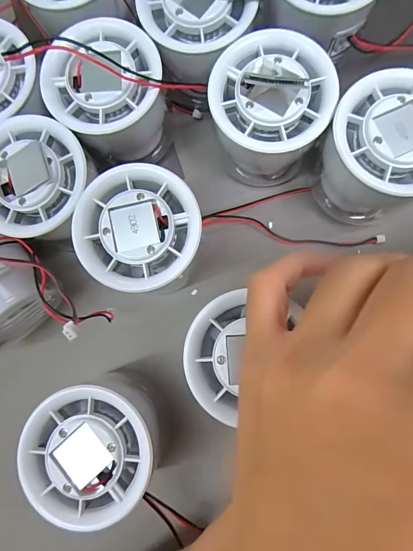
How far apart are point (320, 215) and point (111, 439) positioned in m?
0.158

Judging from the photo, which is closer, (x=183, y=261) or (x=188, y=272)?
(x=183, y=261)

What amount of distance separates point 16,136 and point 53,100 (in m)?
0.025

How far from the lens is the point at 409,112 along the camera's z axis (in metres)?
0.151

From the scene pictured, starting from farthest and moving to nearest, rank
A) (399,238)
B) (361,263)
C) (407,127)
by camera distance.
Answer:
(399,238), (407,127), (361,263)

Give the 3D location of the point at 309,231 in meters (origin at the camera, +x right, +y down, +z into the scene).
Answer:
(0.060, -0.026, 0.205)

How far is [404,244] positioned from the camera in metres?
0.194

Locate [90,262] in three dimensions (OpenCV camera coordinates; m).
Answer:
(-0.052, -0.006, 0.157)

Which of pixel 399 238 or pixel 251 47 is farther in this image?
pixel 399 238

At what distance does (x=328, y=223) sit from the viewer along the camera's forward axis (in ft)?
0.665

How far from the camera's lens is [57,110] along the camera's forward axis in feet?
0.546

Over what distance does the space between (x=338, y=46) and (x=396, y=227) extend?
103 millimetres

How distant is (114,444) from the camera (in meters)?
0.147

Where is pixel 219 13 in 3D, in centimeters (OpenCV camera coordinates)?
(0.6, -12.2, 16.3)

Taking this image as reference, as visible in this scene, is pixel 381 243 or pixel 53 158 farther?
pixel 381 243

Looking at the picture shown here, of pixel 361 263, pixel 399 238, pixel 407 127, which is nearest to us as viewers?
pixel 361 263

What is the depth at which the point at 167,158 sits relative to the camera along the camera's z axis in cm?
21.3

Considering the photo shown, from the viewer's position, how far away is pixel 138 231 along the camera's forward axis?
0.509 feet

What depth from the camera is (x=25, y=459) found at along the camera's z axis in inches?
5.92

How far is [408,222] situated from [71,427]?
20.2cm

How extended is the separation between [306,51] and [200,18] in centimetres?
5.1

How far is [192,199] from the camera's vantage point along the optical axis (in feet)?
0.512

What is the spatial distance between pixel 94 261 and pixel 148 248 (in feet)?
0.088
